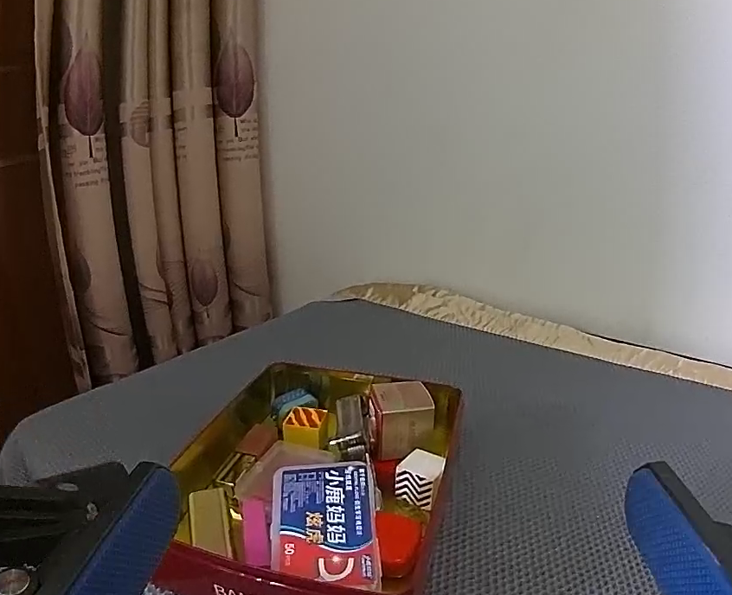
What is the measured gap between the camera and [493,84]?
0.67 metres

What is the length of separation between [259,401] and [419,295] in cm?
39.3

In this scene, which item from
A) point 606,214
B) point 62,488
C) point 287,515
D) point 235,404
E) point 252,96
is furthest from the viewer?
point 252,96

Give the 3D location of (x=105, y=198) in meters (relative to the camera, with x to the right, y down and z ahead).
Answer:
(-0.428, -0.163, 0.792)

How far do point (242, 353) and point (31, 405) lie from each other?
22.80 inches

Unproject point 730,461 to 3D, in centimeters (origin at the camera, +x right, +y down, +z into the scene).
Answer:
(32.1, 14.5, 37.6)

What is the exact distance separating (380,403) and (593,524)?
18.3 centimetres

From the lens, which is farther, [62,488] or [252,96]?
[252,96]

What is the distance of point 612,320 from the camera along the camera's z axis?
654 millimetres

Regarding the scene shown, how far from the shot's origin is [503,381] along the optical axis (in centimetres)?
55.2

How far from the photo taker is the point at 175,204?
35.49 inches

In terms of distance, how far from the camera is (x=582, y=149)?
61.8 cm

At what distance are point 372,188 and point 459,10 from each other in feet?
1.04

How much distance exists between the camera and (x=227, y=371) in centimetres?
58.5

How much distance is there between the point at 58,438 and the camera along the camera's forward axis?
0.44m

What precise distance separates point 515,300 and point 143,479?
69.4 centimetres

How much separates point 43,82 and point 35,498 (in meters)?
0.80

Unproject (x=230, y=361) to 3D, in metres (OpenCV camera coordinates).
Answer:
(-0.160, 0.075, 0.612)

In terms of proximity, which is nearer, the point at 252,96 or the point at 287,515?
the point at 287,515

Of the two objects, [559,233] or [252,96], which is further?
[252,96]

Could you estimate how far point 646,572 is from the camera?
11.12 inches

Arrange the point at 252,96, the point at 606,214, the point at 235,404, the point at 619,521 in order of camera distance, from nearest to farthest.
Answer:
the point at 619,521 → the point at 235,404 → the point at 606,214 → the point at 252,96

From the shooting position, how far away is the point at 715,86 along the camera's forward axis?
0.49m
